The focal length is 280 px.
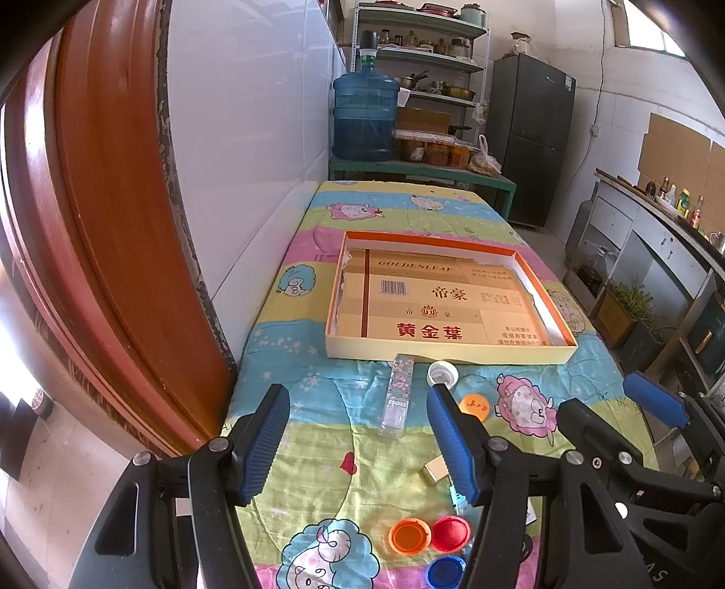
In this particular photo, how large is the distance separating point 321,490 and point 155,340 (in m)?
0.163

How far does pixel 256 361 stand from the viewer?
27.2cm

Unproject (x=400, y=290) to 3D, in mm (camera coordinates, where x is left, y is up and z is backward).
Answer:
(-53, 33, -355)

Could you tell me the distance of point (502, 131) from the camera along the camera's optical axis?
1.538 meters

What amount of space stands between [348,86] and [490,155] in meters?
1.519

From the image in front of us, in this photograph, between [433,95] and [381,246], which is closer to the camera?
[381,246]

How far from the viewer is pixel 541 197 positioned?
5.896 feet

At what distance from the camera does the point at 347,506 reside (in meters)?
0.174

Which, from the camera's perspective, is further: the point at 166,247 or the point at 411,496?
the point at 411,496

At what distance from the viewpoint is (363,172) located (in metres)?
1.028

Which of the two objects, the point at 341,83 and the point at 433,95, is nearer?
the point at 341,83

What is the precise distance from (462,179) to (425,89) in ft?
4.194

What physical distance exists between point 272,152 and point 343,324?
263mm

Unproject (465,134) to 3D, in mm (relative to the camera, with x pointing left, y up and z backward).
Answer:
(-855, 1458, -1761)

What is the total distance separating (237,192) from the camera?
0.248 m

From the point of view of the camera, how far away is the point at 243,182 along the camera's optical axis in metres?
0.258

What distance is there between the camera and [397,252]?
44.0 centimetres

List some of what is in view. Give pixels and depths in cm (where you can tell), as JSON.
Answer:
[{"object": "patterned clear tube", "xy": [398, 399]}, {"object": "orange cap", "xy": [473, 404], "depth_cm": 23.2}, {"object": "shallow cardboard tray", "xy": [448, 353], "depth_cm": 26.7}]
